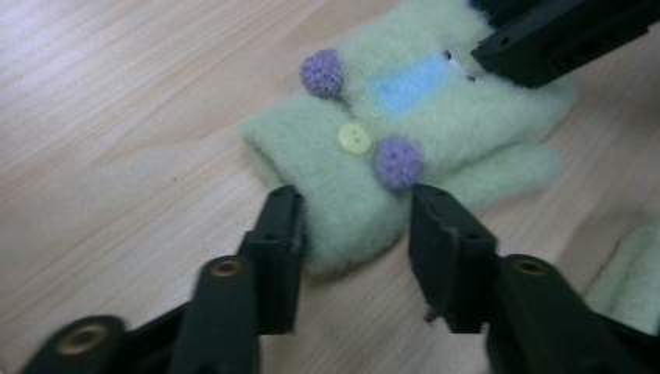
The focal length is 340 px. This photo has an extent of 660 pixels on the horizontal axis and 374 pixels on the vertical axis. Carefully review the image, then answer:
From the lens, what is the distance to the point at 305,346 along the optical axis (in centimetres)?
10.1

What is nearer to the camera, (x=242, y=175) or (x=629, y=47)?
(x=242, y=175)

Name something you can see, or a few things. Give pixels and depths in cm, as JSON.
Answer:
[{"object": "yellow button", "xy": [355, 139], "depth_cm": 10.7}, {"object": "mitten", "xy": [405, 147], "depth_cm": 10.3}]

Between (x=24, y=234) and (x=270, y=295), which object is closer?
(x=270, y=295)

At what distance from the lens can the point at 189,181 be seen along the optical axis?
11.7 cm

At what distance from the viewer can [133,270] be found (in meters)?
0.106

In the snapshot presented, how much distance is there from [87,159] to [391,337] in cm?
11.9

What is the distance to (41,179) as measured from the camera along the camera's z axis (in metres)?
0.114

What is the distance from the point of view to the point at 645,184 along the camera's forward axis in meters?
0.126

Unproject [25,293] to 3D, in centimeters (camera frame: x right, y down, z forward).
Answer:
(-9.2, 3.2, 10.2)

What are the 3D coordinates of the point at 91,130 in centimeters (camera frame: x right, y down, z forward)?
(-8.7, -2.1, 12.1)

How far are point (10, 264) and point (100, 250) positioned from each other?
0.026 meters

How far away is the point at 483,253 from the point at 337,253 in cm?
4.4

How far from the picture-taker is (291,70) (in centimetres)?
13.5

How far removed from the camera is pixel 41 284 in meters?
0.103

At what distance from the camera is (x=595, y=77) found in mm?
142

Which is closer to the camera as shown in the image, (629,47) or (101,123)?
(101,123)

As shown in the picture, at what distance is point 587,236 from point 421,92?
78 millimetres
